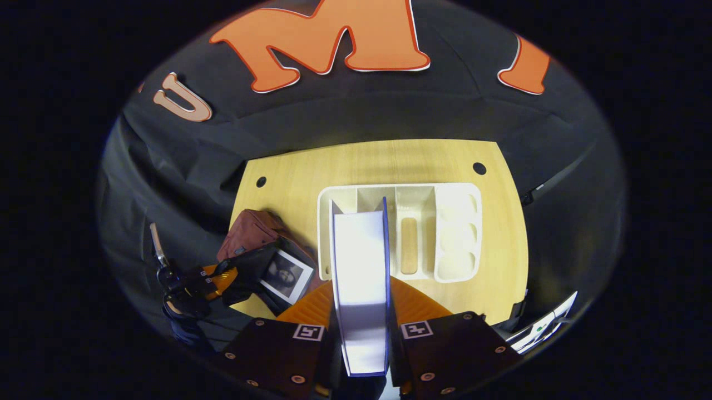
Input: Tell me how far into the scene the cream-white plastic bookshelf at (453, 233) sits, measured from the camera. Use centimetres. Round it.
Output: 31 cm.
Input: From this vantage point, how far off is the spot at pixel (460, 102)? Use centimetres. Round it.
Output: 30 cm.
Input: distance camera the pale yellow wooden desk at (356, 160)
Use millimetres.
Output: 597 mm.
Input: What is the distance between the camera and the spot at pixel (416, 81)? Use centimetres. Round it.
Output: 26 cm.
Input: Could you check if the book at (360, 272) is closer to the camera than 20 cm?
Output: Yes.
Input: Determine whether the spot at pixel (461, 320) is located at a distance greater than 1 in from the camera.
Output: Yes.
